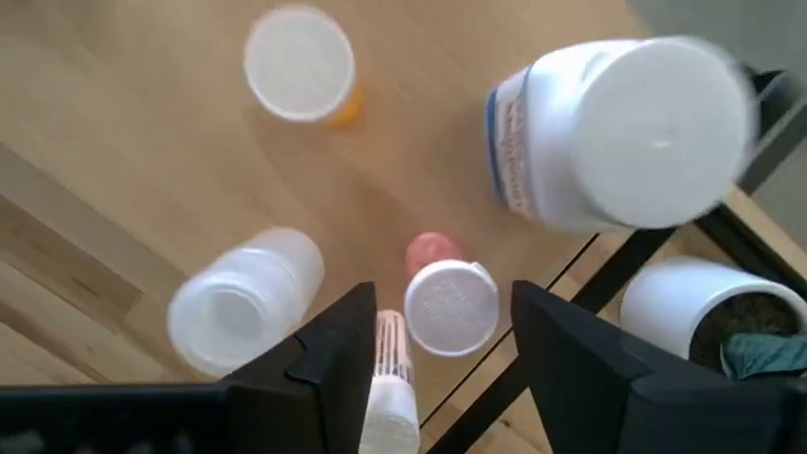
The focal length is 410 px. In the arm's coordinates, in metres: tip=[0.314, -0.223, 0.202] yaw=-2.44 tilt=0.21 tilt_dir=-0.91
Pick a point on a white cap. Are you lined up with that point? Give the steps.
White cap: at (450, 304)
Spot straight below the gripper: (449, 296)
Offset right in the picture ≈ -0.001 m
Offset up in the picture ≈ -0.001 m
Picture right, in the arm's axes = (cos(yaw), sin(yaw)) = (cos(-2.44), sin(-2.44)) = (-0.764, -0.645)
Picture up, in the arm's axes = (-sin(yaw), cos(yaw)) = (0.645, -0.764)
Move = offset right × picture right + offset up × picture up = -0.001 × (-0.764, -0.645) + (-0.001) × (0.645, -0.764) = (0.000, 0.001) m
Target = tip + move = (0.314, -0.223) + (0.000, 0.001) = (0.314, -0.222) m
Length of the move = √(0.000² + 0.001²) = 0.001 m
Lined up (within 0.02 m)? 0.001 < 0.02, so yes
